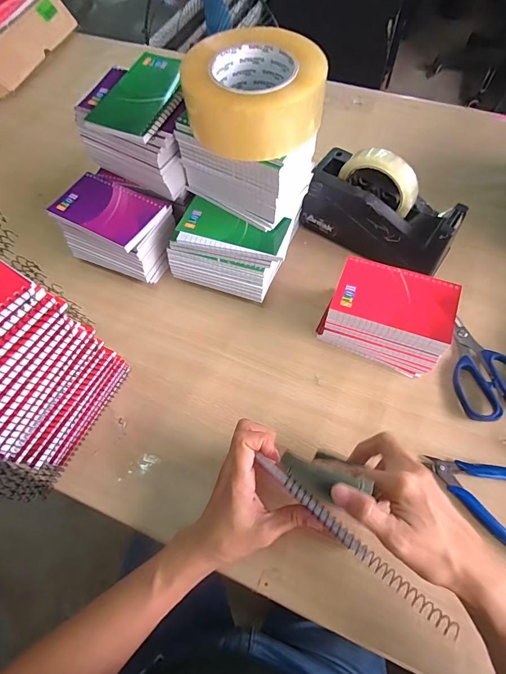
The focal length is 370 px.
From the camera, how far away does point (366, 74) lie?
188.1 cm

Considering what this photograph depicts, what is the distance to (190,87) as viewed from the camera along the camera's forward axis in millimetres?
347

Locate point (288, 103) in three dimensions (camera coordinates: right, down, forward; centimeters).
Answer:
(3.1, -20.4, 32.3)

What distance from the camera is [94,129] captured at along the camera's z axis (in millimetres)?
418

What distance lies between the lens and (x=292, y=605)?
1.134 feet

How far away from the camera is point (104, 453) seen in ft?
1.377

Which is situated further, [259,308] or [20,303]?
[259,308]

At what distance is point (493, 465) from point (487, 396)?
0.076 meters

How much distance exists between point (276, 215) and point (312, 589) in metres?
0.387

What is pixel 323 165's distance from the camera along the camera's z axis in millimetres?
503

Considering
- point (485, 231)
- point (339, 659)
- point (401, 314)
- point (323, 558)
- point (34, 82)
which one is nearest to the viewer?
point (323, 558)

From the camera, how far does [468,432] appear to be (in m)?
0.414

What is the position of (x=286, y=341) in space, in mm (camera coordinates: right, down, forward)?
(42, 6, 476)

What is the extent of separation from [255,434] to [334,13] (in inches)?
89.53

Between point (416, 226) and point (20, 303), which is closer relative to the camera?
point (20, 303)

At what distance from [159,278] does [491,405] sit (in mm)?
450

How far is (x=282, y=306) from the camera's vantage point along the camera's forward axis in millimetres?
502

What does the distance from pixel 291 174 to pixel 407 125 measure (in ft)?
1.430

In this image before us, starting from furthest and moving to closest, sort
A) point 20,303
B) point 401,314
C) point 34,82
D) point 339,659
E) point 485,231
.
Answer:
1. point 34,82
2. point 485,231
3. point 339,659
4. point 401,314
5. point 20,303

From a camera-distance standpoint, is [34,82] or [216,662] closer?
[216,662]

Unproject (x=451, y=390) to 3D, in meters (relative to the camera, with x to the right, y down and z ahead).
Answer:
(0.235, 0.063, 0.438)

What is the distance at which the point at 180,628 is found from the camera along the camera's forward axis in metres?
0.445

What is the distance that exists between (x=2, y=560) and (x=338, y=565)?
1.383 meters
